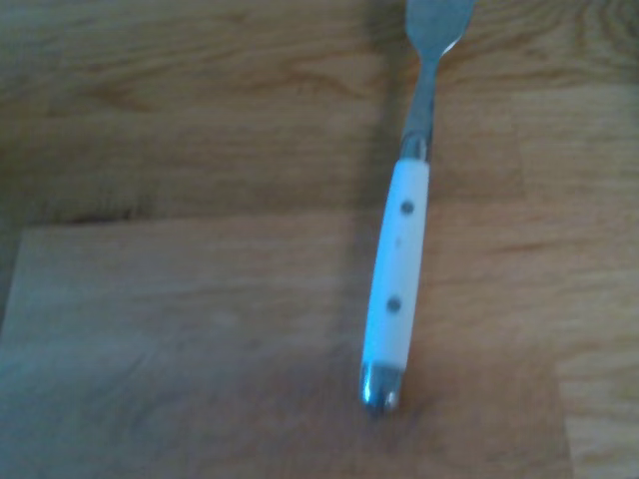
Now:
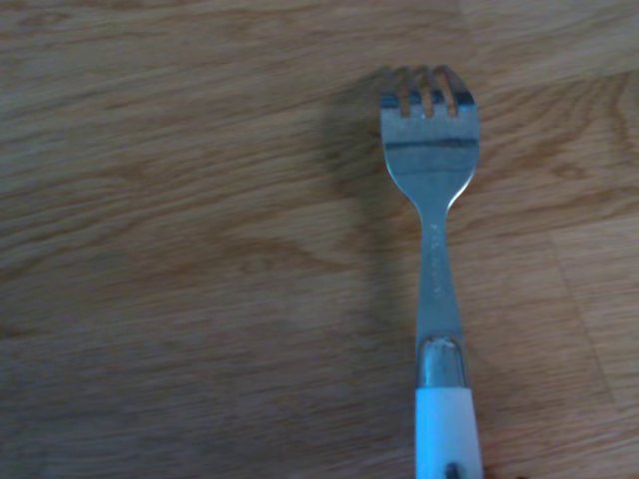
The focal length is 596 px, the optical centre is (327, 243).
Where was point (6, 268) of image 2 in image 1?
[146, 70]
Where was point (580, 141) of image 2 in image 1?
[550, 35]
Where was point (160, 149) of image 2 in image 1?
[253, 6]
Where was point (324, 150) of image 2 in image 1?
[366, 20]
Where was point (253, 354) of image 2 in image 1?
[297, 143]
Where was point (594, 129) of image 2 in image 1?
[563, 28]
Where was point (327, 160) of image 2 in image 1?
[367, 27]
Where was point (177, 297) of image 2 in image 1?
[253, 102]
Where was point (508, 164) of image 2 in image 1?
[494, 44]
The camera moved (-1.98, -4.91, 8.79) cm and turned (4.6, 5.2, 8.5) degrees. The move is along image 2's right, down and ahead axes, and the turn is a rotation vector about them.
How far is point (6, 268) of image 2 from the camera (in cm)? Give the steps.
Same point in image 1: (146, 70)
Lens distortion: small
Without the rotation = (146, 70) rotated by (-4.6, -5.2, -8.5) degrees = (68, 149)
Shift in y = 149 − 268 = -119 px
Pixels from centre = 149 − 243 = -94 px
Depth = (focal length × move down − pixels from centre × move ahead) ÷ shift = (596 × (-4.91) − (-94) × 8.79) ÷ (-119) = (-2926.36 − (-826.26)) ÷ (-119) = -2100.1 ÷ (-119) = 17.6 cm
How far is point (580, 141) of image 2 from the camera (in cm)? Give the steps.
Same point in image 1: (550, 35)
Lens distortion: small
Without the rotation = (550, 35) rotated by (-4.6, -5.2, -8.5) degrees = (458, 67)
Shift in x = 458 − 580 = -122 px
Pixels from centre = 458 − 327 = 131 px
Depth = (focal length × move right − pixels from centre × move ahead) ÷ shift = (596 × (-1.98) − 131 × 8.79) ÷ (-122) = (-1180.08 − 1151.49) ÷ (-122) = -2331.57 ÷ (-122) = 19.1 cm
